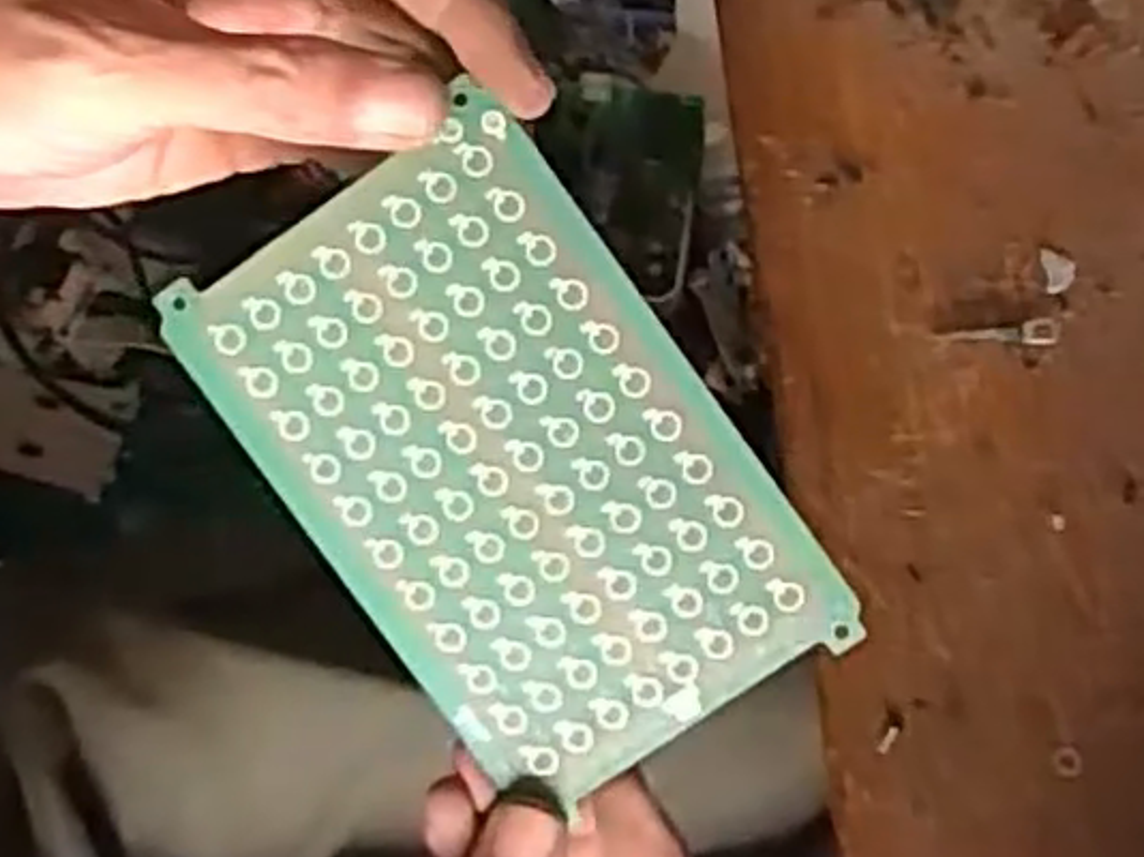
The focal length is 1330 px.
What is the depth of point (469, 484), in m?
0.263
